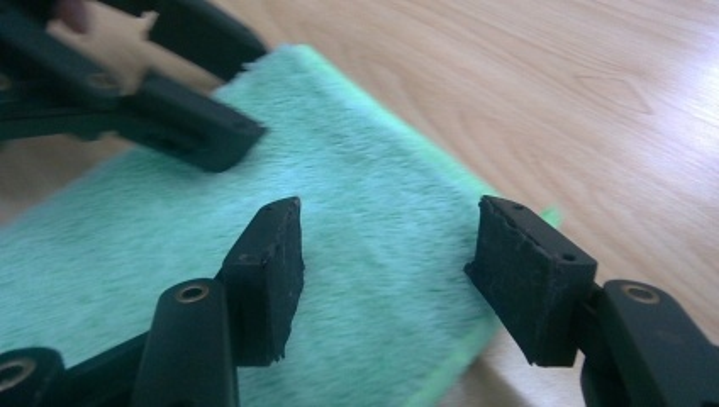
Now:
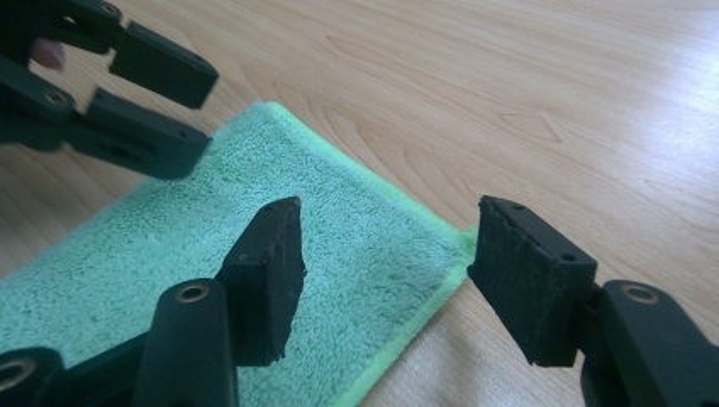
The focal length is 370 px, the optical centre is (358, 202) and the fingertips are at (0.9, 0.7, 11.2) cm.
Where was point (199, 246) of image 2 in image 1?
[213, 219]
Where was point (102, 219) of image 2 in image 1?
[99, 178]
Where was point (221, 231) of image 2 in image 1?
[238, 201]
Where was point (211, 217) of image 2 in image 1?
[227, 184]
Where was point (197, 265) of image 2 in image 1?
[210, 242]
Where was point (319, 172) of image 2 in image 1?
[359, 134]
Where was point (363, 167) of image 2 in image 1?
[413, 130]
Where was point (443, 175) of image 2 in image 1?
[507, 146]
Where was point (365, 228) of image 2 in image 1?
[416, 210]
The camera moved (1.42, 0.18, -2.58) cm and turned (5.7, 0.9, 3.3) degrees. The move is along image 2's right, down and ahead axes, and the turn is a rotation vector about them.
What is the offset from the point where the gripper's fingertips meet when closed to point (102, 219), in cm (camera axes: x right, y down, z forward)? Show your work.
Same point in image 1: (99, 178)
Lens distortion: small
Without the rotation = (99, 178) rotated by (-5.7, -0.9, -3.3) degrees = (90, 230)
Parallax in x = 90 - 102 = -12 px
Pixels from centre = 90 - 358 = -268 px
Depth = (focal length * move right - pixels from centre * move ahead) / parallax = (370 * 1.42 - (-268) * (-2.58)) / (-12) = (525.4 - 691.44) / (-12) = -166.04 / (-12) = 13.8 cm
Right of the camera: about -9.7 cm
Down from the camera: about 0.6 cm
Offset = (right, down, depth) - fingertips = (-9.7, 0.6, 13.8) - (0.9, 0.7, 11.2) = (-10.6, -0.1, 2.6) cm
Between the fingers? no
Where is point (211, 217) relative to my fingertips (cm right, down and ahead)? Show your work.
Same point in image 1: (227, 184)
Lens distortion: small, but the shift is too small to rely on once the turn is undone
Estimated depth: about 14.6 cm
Right of the camera = (x - centre x) * depth / focal length = (211 - 358) * 14.6 / 370 = -5.8 cm
Down from the camera = (y - centre y) * depth / focal length = (217 - 202) * 14.6 / 370 = 0.6 cm
Offset = (right, down, depth) - fingertips = (-5.8, 0.6, 14.6) - (0.9, 0.7, 11.2) = (-6.7, -0.1, 3.4) cm
Between the fingers? no
